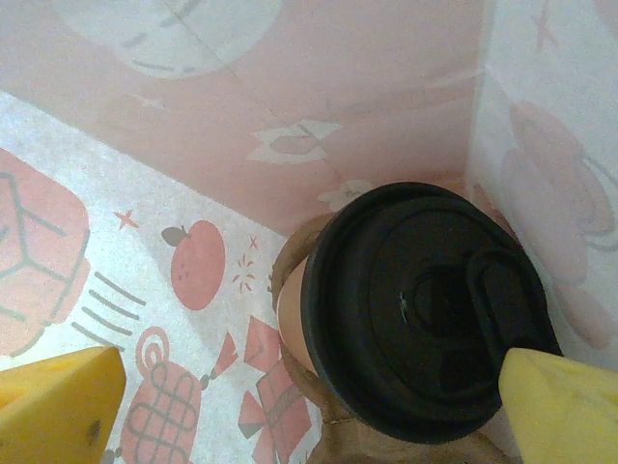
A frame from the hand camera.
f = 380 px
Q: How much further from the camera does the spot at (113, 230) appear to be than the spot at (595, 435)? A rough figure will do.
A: 2 inches.
